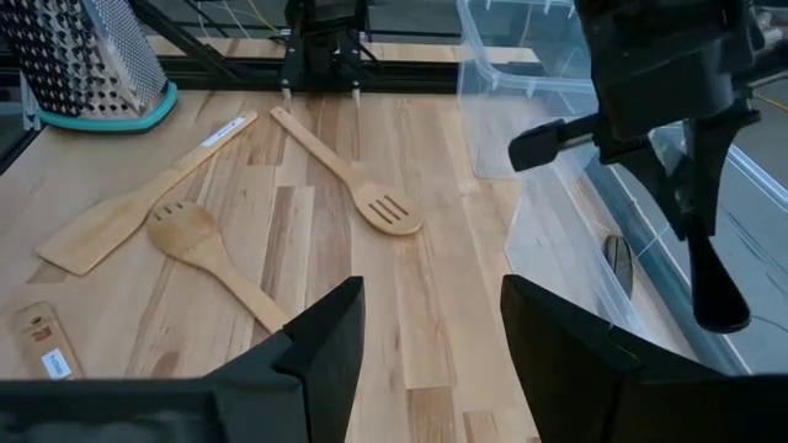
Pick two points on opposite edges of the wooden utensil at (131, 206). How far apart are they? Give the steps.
True span ~ 29.8 cm
Endpoints: (57, 264), (252, 112)
Span in the image = sqrt((252 - 57)**2 + (264 - 112)**2) = 247 px
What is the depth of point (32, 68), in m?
0.468
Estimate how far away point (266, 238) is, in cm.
43.1
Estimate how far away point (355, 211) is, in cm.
47.0
